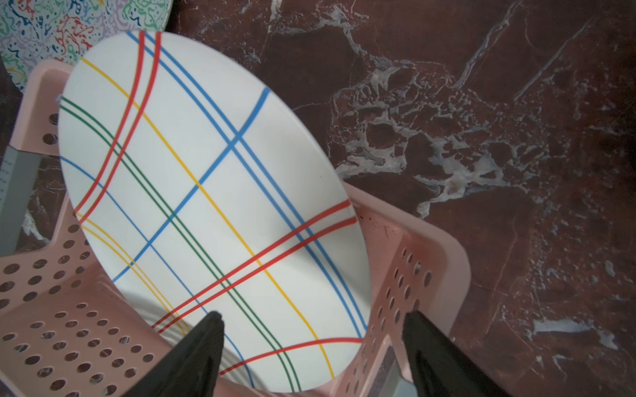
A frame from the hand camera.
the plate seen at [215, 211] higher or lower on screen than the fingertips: Higher.
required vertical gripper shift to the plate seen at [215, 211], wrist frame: Up by 14 millimeters.
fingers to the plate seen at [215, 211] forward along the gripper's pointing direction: 63 millimeters.
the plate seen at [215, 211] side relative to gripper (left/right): Left.
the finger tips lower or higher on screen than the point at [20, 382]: Higher.
